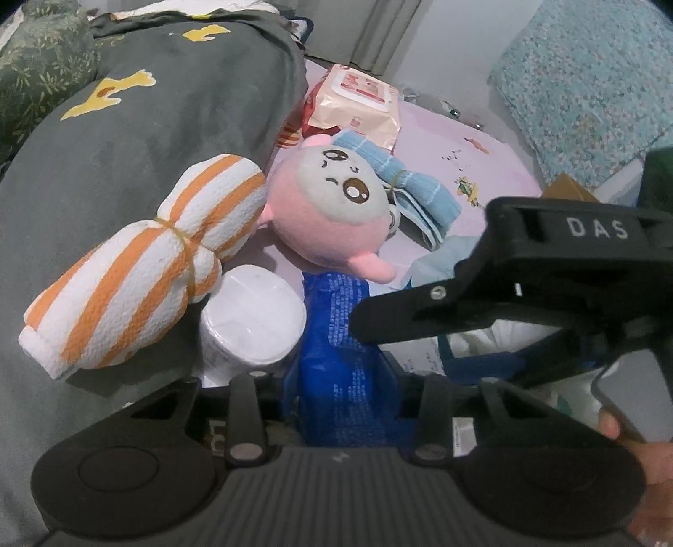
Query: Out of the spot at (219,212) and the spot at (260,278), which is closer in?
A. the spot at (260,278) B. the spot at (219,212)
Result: B. the spot at (219,212)
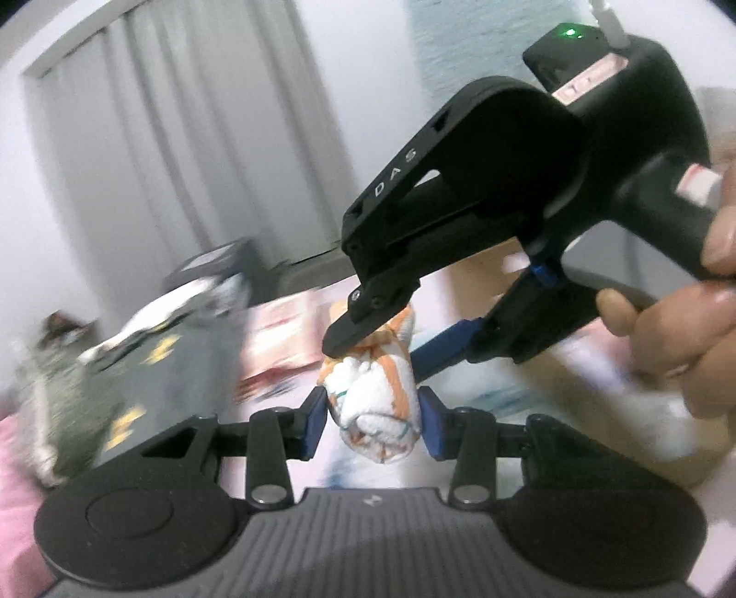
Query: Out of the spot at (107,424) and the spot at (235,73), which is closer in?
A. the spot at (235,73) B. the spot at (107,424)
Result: B. the spot at (107,424)
